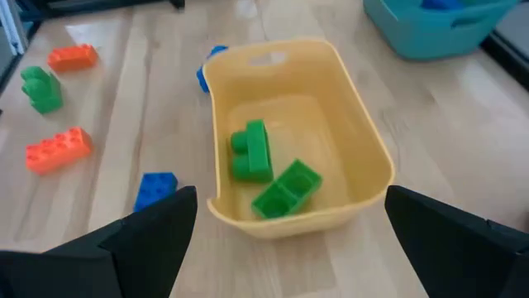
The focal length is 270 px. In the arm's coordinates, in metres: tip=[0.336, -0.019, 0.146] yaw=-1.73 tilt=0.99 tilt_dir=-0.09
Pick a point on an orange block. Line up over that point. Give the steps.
Orange block: pixel (52, 153)
Going straight down, the gripper lands at: (294, 272)
Offset right in the image ~ -0.267 m
Offset up in the image ~ 0.121 m
Image right, in the arm's axes = (cos(yaw), sin(yaw)) = (cos(-1.73), sin(-1.73)) = (-0.159, -0.987)
Image up, in the arm's axes = (-sin(yaw), cos(yaw)) = (0.987, -0.159)
Move = offset right * image right + offset up * image up = -0.267 * (-0.159, -0.987) + 0.121 * (0.987, -0.159) = (0.162, 0.244) m
Target = tip + move = (0.336, -0.019) + (0.162, 0.244) = (0.498, 0.225) m
Distance to move = sqrt(0.162**2 + 0.244**2) = 0.293 m
Lined up already (within 0.02 m)? 0.293 >= 0.02, so no
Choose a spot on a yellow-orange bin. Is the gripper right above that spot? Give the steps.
Yellow-orange bin: pixel (279, 82)
Going straight down, the gripper lands at: (294, 272)
Offset right in the image ~ -0.006 m
Offset up in the image ~ 0.202 m
Image right, in the arm's axes = (cos(yaw), sin(yaw)) = (cos(-1.73), sin(-1.73)) = (-0.159, -0.987)
Image up, in the arm's axes = (-sin(yaw), cos(yaw)) = (0.987, -0.159)
Move = offset right * image right + offset up * image up = -0.006 * (-0.159, -0.987) + 0.202 * (0.987, -0.159) = (0.200, -0.026) m
Target = tip + move = (0.336, -0.019) + (0.200, -0.026) = (0.536, -0.045) m
Distance to move = sqrt(0.200**2 + (-0.026)**2) = 0.202 m
Lined up (within 0.02 m)? 0.202 >= 0.02, so no
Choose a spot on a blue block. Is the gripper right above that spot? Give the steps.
Blue block: pixel (159, 185)
Going straight down, the gripper lands at: (294, 272)
Offset right in the image ~ -0.130 m
Offset up in the image ~ 0.077 m
Image right, in the arm's axes = (cos(yaw), sin(yaw)) = (cos(-1.73), sin(-1.73)) = (-0.159, -0.987)
Image up, in the arm's axes = (-sin(yaw), cos(yaw)) = (0.987, -0.159)
Move = offset right * image right + offset up * image up = -0.130 * (-0.159, -0.987) + 0.077 * (0.987, -0.159) = (0.097, 0.116) m
Target = tip + move = (0.336, -0.019) + (0.097, 0.116) = (0.433, 0.097) m
Distance to move = sqrt(0.097**2 + 0.116**2) = 0.151 m
Lined up (within 0.02 m)? 0.151 >= 0.02, so no
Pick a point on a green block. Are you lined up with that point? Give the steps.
Green block: pixel (282, 199)
Going straight down, the gripper lands at: (294, 272)
Offset right in the image ~ -0.008 m
Offset up in the image ~ 0.056 m
Image right, in the arm's axes = (cos(yaw), sin(yaw)) = (cos(-1.73), sin(-1.73)) = (-0.159, -0.987)
Image up, in the arm's axes = (-sin(yaw), cos(yaw)) = (0.987, -0.159)
Move = offset right * image right + offset up * image up = -0.008 * (-0.159, -0.987) + 0.056 * (0.987, -0.159) = (0.057, -0.001) m
Target = tip + move = (0.336, -0.019) + (0.057, -0.001) = (0.393, -0.020) m
Distance to move = sqrt(0.057**2 + (-0.001)**2) = 0.057 m
Lined up (within 0.02 m)? 0.057 >= 0.02, so no
